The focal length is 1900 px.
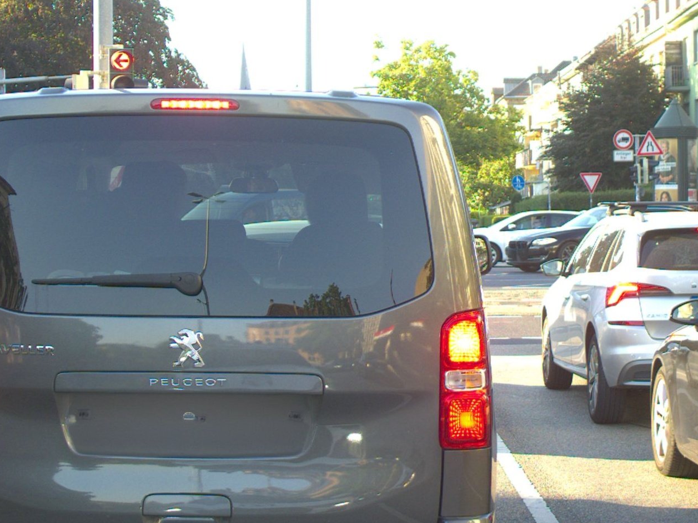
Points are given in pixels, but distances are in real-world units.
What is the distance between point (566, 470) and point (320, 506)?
20.0 feet

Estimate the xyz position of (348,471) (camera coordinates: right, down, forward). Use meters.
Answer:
(0.00, 0.61, 5.54)

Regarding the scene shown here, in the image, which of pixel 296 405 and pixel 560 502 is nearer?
pixel 296 405

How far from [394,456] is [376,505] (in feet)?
0.50

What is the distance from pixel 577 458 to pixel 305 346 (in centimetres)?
676

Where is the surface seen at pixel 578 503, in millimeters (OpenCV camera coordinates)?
(1215, 1274, 10087)

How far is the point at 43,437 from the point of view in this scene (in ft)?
18.1

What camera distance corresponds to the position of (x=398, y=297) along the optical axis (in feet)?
18.5

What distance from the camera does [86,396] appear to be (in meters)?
5.49

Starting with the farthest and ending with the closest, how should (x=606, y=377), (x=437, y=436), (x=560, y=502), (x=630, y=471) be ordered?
(x=606, y=377), (x=630, y=471), (x=560, y=502), (x=437, y=436)

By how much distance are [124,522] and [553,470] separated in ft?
20.4

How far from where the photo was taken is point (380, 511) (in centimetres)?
553

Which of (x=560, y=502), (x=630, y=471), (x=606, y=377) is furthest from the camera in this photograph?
(x=606, y=377)

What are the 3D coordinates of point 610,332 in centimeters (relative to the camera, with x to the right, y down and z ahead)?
(183, 49, 1329)

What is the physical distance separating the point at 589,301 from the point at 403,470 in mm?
9332

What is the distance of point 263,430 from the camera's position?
18.0ft

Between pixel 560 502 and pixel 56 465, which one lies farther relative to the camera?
pixel 560 502

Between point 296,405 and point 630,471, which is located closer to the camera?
point 296,405

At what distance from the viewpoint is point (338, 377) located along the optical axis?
5.46 metres

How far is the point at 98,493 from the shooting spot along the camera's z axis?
5.49 m

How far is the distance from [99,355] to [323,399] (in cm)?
66

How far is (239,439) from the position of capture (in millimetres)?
5541

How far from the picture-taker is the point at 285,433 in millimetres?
5577
